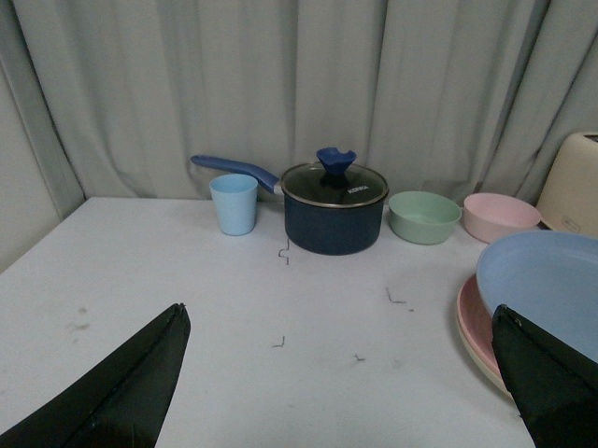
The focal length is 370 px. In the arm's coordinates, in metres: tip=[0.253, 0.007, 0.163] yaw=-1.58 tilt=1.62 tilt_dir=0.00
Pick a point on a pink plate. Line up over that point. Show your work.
Pink plate: at (474, 319)
Spot straight below the gripper: below the image
Error right in the image ≈ 0.200 m
Error up in the image ≈ 0.250 m
Image right, in the arm's axes = (cos(yaw), sin(yaw)) = (cos(-1.58), sin(-1.58)) = (-0.009, -1.000)
Image up, in the arm's axes = (-sin(yaw), cos(yaw)) = (1.000, -0.009)
Move = error right × image right + error up × image up = 0.200 × (-0.009, -1.000) + 0.250 × (1.000, -0.009) = (0.248, -0.202) m
Target = tip + move = (0.253, 0.007) + (0.248, -0.202) = (0.501, -0.195) m
Length of the move = √(0.248² + (-0.202)²) = 0.320 m
Lined up already (within 0.02 m)? 0.320 ≥ 0.02, so no
